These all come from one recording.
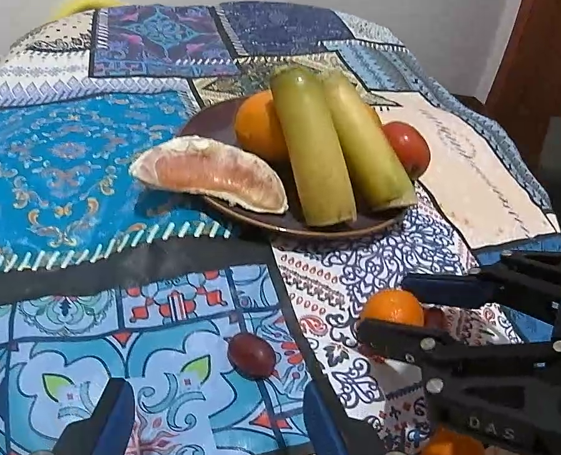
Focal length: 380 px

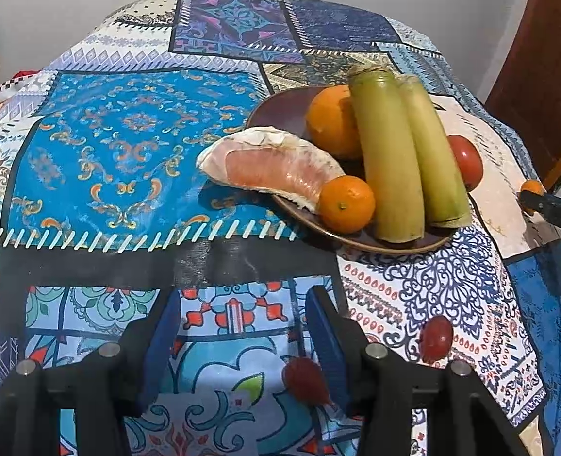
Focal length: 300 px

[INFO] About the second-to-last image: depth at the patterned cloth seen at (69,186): 260 mm.
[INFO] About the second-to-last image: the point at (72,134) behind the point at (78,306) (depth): 118 mm.
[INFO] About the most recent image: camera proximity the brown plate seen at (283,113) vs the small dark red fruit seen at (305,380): The small dark red fruit.
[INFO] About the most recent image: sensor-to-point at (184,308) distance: 154 mm.
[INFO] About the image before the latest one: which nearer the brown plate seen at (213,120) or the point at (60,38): The brown plate seen at (213,120).
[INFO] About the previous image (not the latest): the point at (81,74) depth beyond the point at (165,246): 171 mm.
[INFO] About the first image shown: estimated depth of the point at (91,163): 283 mm.
